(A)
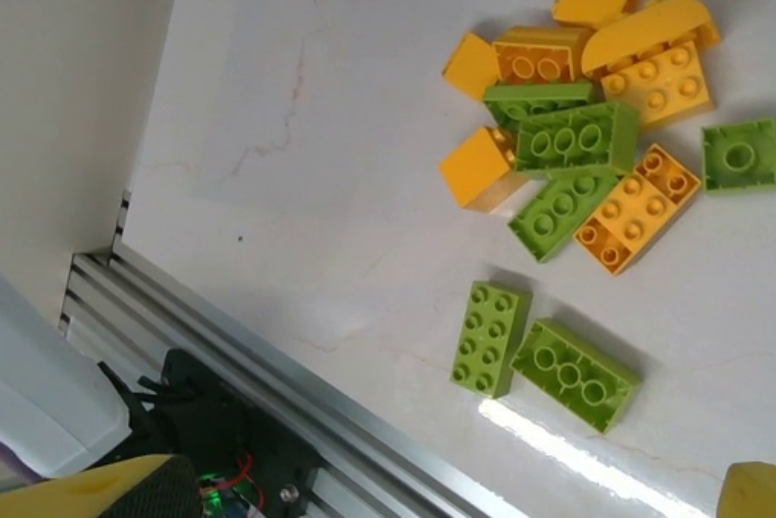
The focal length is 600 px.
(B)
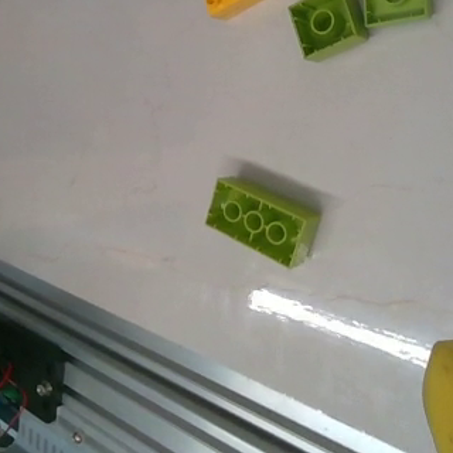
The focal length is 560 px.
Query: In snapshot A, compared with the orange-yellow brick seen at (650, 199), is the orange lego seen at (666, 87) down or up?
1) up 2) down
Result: 1) up
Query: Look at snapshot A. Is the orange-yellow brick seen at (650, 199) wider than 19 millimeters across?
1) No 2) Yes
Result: 2) Yes
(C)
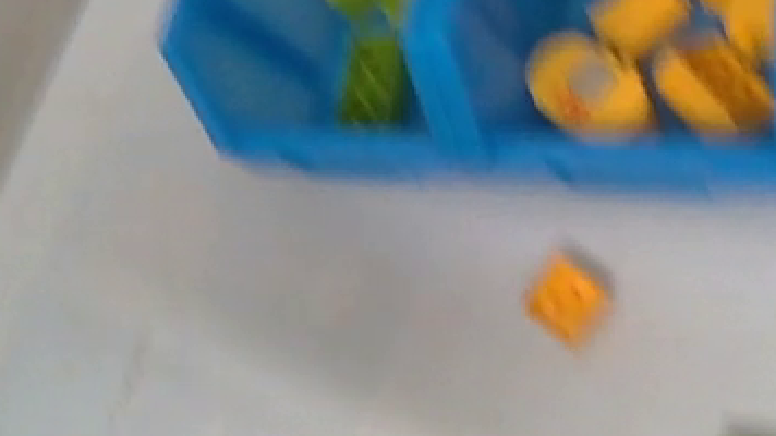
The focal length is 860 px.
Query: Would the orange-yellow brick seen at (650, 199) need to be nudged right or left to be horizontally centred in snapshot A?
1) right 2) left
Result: 2) left
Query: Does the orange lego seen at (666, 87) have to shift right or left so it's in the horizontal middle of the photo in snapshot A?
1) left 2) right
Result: 1) left
